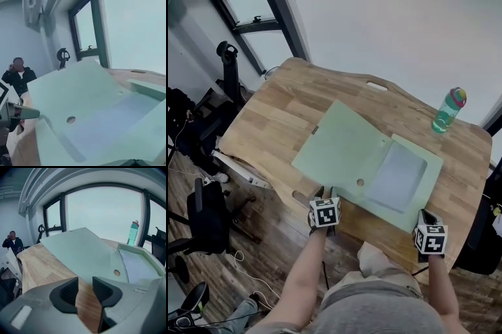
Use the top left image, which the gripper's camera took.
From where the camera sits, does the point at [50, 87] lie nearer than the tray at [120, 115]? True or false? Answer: false
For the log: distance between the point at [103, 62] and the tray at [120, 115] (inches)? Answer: 52.1 inches
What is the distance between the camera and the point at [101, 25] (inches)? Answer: 54.8 inches
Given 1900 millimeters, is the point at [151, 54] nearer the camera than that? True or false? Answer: true
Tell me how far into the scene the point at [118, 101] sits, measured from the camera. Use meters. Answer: 0.316 meters
